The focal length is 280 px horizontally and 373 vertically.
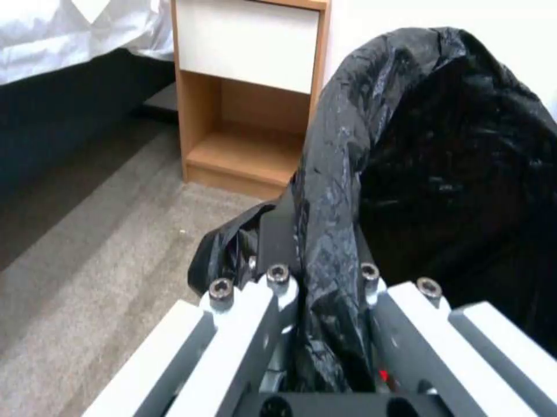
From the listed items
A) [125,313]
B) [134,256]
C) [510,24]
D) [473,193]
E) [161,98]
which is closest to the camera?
[473,193]

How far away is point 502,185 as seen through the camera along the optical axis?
0.189m

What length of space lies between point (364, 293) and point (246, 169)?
2.646 ft

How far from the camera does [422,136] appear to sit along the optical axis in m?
0.180

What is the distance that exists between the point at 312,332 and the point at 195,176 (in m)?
0.893

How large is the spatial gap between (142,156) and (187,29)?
41.6 cm

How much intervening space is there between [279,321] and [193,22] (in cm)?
78.1

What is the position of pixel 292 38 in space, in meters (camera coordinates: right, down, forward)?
(0.039, -0.316, 0.703)

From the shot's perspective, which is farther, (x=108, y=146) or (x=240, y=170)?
(x=108, y=146)

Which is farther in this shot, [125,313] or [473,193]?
[125,313]

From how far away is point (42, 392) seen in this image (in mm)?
461

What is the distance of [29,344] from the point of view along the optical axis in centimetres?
51.3

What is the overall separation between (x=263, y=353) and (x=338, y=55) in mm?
1050

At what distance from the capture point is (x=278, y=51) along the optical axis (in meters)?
0.720

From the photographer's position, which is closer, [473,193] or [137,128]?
[473,193]

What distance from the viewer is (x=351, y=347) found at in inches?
3.26

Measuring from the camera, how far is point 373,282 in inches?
3.63

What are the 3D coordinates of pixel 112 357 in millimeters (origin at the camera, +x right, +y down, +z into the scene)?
(-300, 204, 516)

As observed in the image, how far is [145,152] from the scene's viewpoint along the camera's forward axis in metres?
1.028

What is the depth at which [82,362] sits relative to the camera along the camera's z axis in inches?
19.76

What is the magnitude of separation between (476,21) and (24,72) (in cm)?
115.7

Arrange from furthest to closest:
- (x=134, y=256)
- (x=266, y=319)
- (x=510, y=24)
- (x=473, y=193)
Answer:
(x=510, y=24) → (x=134, y=256) → (x=473, y=193) → (x=266, y=319)

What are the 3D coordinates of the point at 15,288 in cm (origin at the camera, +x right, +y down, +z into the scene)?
(-54.4, 12.5, 59.0)
